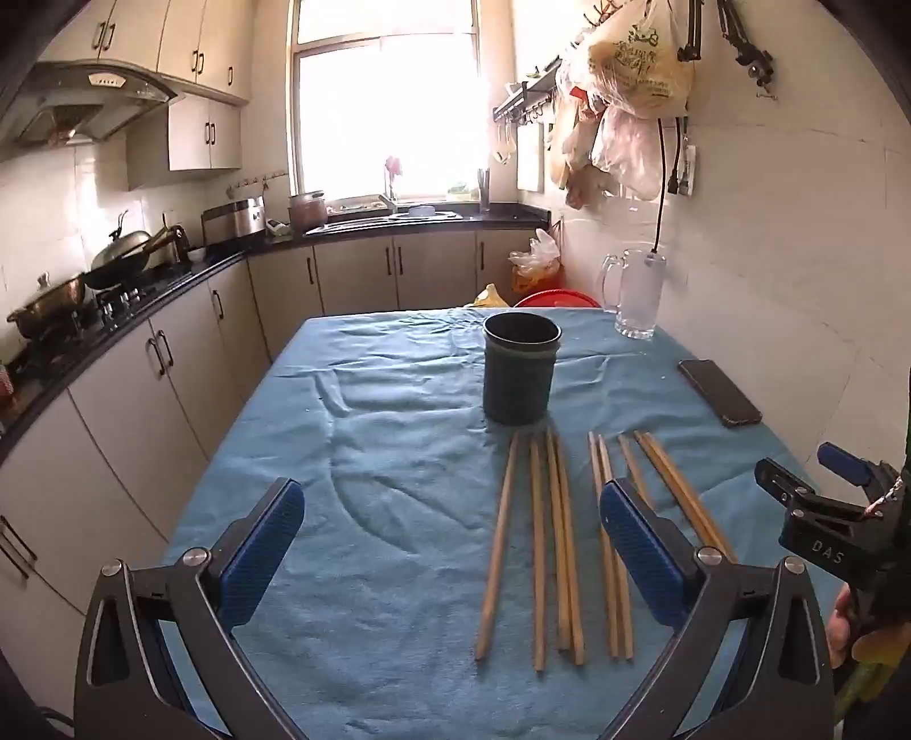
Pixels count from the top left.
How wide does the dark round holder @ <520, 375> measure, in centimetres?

7.3

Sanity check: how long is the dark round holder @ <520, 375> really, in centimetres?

12.7

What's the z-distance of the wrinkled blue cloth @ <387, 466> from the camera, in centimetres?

32.7

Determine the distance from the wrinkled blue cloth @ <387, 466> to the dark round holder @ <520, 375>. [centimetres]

15.8

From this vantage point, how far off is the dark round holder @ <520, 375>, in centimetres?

34.6

